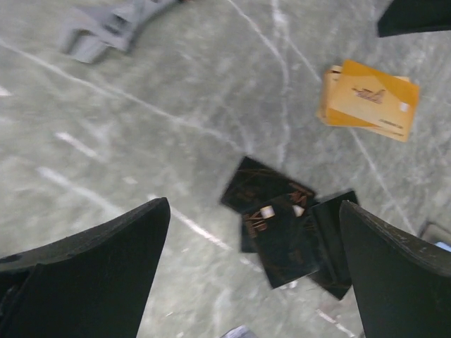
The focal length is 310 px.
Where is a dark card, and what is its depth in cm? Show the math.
Location: (273, 221)
Edges: (268, 201), (300, 276)
Size in pixels = √((300 − 268)² + (276 − 201)²) = 82 px
True size ≈ 8.3 cm
Distance = focal length × true size / size in pixels = 310 × 8.3 / 82 = 31.4 cm
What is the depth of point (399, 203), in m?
0.331
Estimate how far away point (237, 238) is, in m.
0.317
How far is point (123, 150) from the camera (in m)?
0.310
